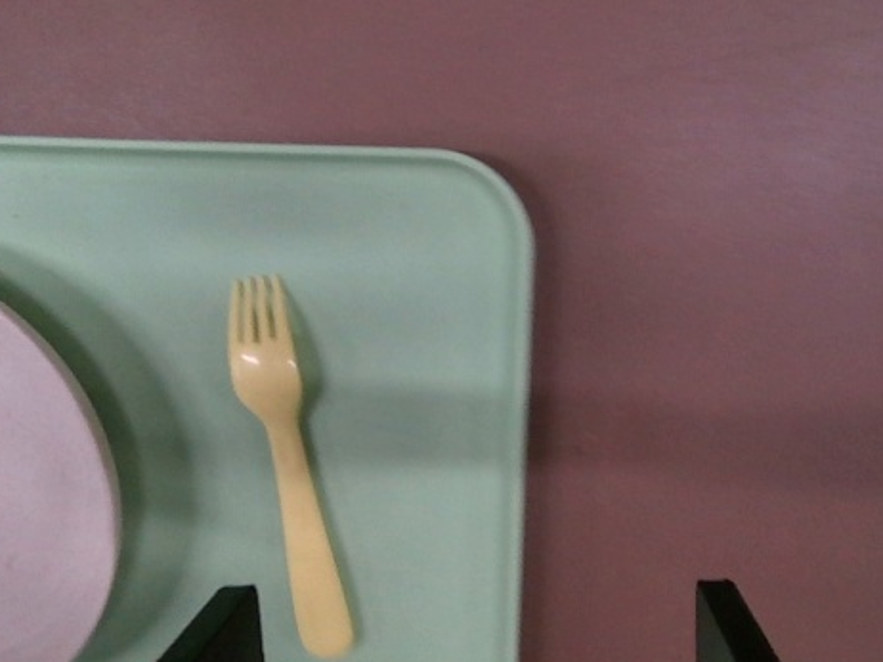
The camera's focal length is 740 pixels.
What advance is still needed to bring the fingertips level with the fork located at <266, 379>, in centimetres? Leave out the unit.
12.0

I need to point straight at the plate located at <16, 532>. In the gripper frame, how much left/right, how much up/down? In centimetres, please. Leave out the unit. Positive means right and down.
(-19.9, 4.2)

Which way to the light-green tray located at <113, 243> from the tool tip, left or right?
left

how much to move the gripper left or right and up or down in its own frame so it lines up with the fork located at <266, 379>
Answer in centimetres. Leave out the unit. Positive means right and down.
(-8.7, -2.5)

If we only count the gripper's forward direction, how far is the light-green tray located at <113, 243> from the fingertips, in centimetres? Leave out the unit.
12.3

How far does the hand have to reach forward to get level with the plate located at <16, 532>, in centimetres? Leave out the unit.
13.7

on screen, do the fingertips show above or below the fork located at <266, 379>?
below

